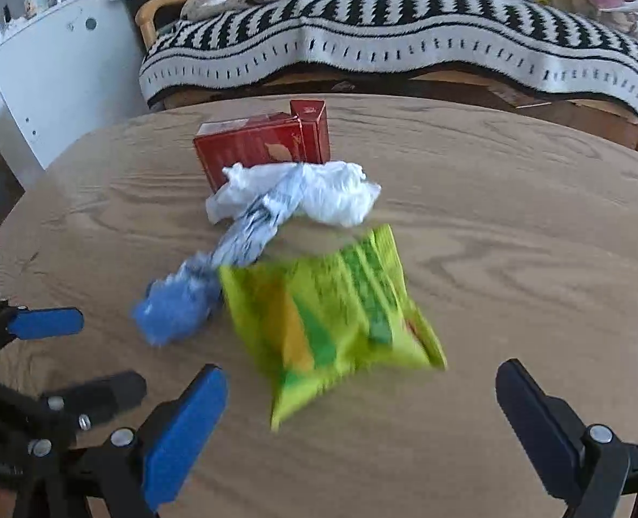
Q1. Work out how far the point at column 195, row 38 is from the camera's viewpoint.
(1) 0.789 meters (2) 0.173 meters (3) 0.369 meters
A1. (1) 0.789 meters

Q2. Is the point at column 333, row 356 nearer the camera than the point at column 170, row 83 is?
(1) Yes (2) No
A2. (1) Yes

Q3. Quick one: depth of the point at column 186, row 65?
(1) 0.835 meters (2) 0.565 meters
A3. (1) 0.835 meters

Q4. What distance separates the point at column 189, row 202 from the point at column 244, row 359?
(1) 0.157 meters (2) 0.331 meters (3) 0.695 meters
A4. (1) 0.157 meters

